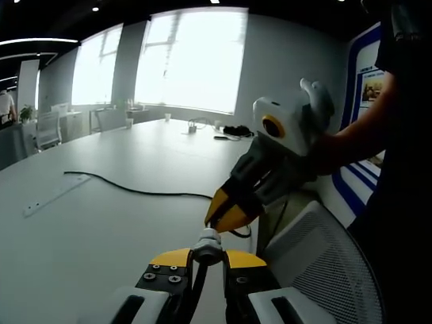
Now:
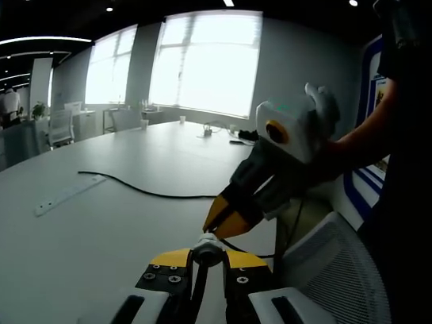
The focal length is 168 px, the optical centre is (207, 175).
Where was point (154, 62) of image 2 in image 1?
[139, 61]
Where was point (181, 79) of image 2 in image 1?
[166, 77]
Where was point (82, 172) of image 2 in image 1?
[68, 172]
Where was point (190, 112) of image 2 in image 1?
[175, 109]
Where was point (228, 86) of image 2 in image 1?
[213, 83]
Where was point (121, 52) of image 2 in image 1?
[107, 52]
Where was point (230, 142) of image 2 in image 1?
[214, 138]
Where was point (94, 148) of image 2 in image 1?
[81, 149]
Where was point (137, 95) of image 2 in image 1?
[123, 95]
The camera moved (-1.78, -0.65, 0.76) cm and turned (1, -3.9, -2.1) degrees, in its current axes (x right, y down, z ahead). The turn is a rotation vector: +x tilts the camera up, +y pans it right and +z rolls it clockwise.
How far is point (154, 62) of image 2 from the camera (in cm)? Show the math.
Same point in image 1: (139, 61)
Lens distortion: too large to triangulate
Estimated depth ≈ 251.1 cm
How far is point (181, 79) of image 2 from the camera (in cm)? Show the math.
Same point in image 1: (166, 77)
Lens distortion: too large to triangulate
Estimated depth ≈ 246.6 cm
